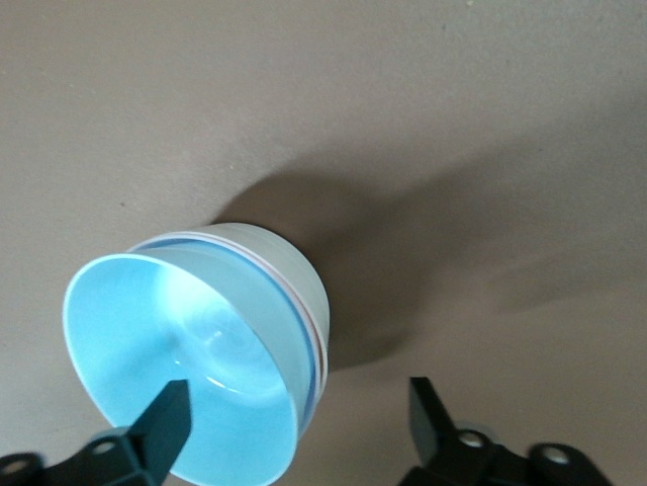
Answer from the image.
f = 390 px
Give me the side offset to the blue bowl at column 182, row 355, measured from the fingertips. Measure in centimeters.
About 6.9 centimeters to the left.
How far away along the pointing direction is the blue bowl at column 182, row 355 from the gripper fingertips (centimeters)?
It's 5.5 centimeters.
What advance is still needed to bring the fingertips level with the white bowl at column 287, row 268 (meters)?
0.018 meters.
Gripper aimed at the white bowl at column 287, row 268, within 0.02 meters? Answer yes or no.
no
